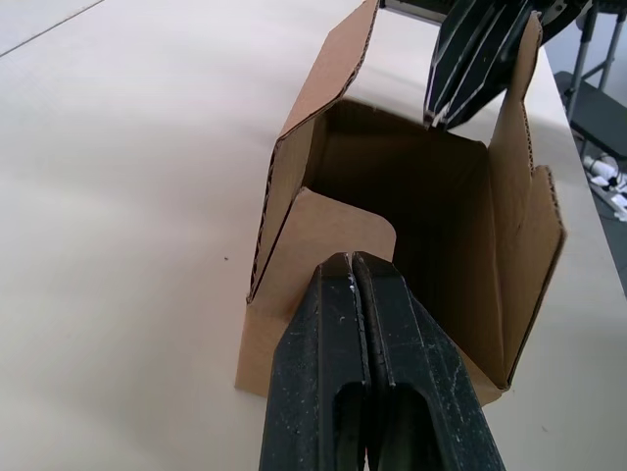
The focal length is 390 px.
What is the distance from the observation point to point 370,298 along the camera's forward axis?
0.226 feet

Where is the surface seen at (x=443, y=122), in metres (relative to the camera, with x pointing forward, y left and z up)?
(0.134, -0.045, 0.038)

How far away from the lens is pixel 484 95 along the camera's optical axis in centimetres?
13.1

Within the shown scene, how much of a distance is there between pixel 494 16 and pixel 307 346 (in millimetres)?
133

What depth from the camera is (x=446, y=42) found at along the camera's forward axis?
0.13m

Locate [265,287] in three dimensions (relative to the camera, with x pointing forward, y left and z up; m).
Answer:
(0.095, 0.012, -0.013)

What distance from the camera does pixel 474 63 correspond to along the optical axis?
0.13 meters

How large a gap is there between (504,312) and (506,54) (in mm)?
90

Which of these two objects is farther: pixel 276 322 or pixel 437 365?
pixel 276 322

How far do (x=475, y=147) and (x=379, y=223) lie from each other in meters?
0.05

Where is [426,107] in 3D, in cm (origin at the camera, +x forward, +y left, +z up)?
(13.4, -3.9, 4.3)

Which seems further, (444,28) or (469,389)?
(444,28)

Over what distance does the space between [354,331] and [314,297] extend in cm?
1.1

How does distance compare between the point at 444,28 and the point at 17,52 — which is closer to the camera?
the point at 444,28

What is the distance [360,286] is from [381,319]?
11 mm

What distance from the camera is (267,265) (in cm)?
10.0

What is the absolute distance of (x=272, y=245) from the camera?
0.350 feet

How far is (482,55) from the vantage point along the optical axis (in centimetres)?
12.7

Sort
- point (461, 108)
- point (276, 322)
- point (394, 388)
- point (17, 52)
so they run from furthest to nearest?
point (17, 52) → point (461, 108) → point (276, 322) → point (394, 388)

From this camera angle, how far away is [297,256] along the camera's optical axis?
10.5 centimetres

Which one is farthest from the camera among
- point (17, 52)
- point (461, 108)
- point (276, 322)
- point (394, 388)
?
point (17, 52)

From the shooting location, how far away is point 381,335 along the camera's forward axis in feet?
0.20
